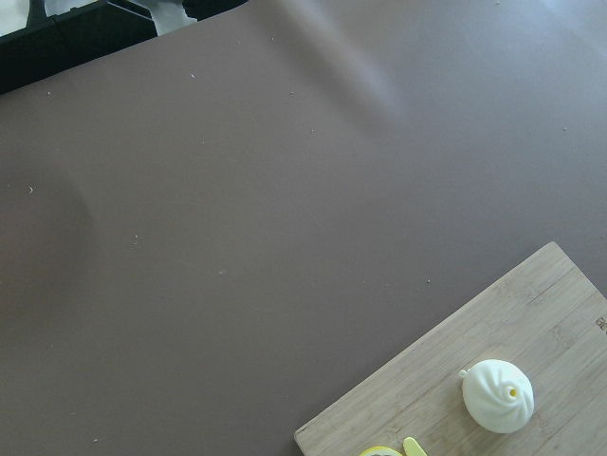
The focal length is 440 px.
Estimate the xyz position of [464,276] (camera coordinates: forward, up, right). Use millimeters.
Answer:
(455, -48, 165)

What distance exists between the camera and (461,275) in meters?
0.455

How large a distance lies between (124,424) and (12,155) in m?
0.303

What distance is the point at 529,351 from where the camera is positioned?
0.416 meters

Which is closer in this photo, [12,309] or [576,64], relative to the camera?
[12,309]

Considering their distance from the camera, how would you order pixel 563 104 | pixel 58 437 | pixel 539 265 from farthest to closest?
1. pixel 563 104
2. pixel 539 265
3. pixel 58 437

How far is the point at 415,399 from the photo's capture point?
0.389 metres

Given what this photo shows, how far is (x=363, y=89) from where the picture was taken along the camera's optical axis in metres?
0.540

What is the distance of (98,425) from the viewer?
372 mm

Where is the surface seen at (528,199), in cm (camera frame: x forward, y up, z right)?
(49.9, 3.6, 25.5)

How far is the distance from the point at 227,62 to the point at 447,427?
46.2 centimetres

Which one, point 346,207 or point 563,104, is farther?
point 563,104

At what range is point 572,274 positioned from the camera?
452 millimetres

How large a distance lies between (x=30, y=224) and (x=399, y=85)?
440mm

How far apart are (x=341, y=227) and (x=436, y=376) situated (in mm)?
170

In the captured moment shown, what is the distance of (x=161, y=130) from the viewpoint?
1.613ft

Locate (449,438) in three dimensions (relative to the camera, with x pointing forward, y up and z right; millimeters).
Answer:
(378, -178, 124)

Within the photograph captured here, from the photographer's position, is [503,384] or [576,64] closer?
[503,384]

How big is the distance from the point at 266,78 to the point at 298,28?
0.304ft

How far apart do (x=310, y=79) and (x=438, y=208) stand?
220mm

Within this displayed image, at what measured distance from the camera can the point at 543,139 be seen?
1.756ft

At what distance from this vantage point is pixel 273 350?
40.9 cm

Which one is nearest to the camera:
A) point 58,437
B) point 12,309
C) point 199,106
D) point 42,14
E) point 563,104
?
point 58,437
